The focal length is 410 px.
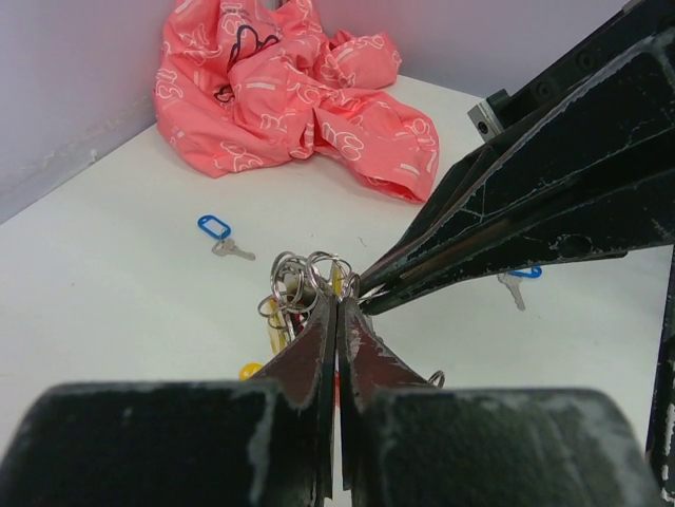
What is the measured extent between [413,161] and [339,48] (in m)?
0.258

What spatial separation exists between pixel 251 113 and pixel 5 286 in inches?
13.68

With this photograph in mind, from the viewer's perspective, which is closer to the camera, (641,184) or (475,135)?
(641,184)

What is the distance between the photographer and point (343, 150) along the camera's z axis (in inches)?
19.73

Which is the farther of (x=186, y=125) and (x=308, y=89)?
(x=308, y=89)

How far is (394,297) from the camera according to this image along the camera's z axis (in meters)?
0.157

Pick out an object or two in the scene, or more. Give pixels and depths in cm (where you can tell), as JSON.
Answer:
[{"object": "keyring", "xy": [301, 277]}, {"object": "loose key", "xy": [230, 250], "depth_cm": 46.4}, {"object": "pink cloth", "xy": [286, 95], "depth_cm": 55.8}]

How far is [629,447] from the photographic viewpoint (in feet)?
0.101

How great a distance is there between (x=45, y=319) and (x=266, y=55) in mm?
422

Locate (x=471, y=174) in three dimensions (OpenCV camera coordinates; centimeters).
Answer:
(5.3, -3.2, 17.0)

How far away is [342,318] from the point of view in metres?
0.121

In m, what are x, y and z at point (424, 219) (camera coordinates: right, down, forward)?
(0.034, -0.014, 0.176)

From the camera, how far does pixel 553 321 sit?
405 mm

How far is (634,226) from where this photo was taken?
0.114 metres

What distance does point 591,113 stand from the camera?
10.7 centimetres

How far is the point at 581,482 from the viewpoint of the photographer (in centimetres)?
2.9

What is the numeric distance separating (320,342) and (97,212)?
0.509 metres

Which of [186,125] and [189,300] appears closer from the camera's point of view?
[189,300]
